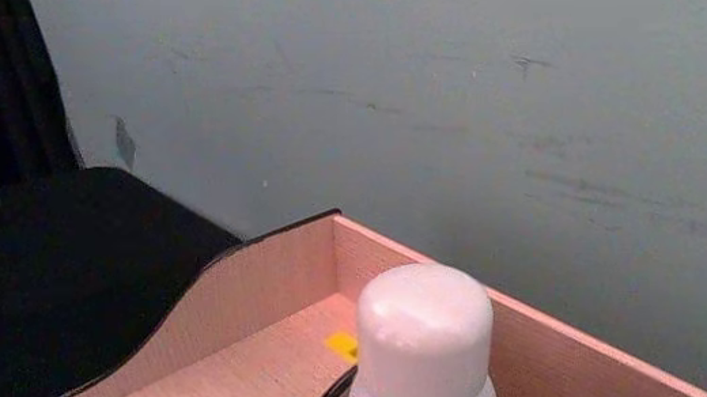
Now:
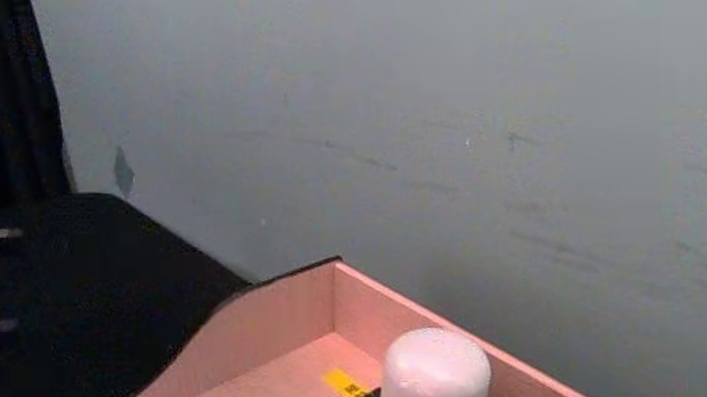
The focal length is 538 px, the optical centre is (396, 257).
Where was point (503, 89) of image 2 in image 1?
[512, 5]
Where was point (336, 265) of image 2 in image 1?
[334, 219]
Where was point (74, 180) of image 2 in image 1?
[80, 156]
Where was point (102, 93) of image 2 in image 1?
[96, 61]
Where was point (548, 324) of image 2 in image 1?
[573, 273]
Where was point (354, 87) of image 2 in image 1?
[347, 23]
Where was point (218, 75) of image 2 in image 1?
[206, 27]
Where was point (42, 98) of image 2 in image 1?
[40, 72]
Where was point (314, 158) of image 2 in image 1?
[312, 108]
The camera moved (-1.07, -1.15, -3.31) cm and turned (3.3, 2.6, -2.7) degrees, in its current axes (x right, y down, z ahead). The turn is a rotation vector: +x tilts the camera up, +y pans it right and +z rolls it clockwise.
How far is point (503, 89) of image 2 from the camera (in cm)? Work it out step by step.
Match in image 1: (512, 5)
Lens distortion: small
Corrected for the turn = (512, 5) rotated by (-3.3, -2.6, 2.7) degrees = (495, 49)
Parallax in y = 49 - 89 = -40 px
Pixels from centre = 49 - 257 = -208 px
Depth = (focal length × move down - pixels from centre × move ahead) / parallax = (538 × (-1.15) - (-208) × (-3.31)) / (-40) = (-618.7 - 688.48) / (-40) = -1307.18 / (-40) = 32.7 cm
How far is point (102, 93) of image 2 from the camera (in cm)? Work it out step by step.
Match in image 1: (96, 61)
Lens distortion: small
Corrected for the turn = (96, 61) rotated by (-3.3, -2.6, 2.7) degrees = (79, 76)
Parallax in x = 79 - 102 = -23 px
Pixels from centre = 79 - 396 = -317 px
Depth = (focal length × move right - pixels from centre × move ahead) / parallax = (538 × (-1.07) - (-317) × (-3.31)) / (-23) = (-575.66 - 1049.27) / (-23) = -1624.93 / (-23) = 70.6 cm
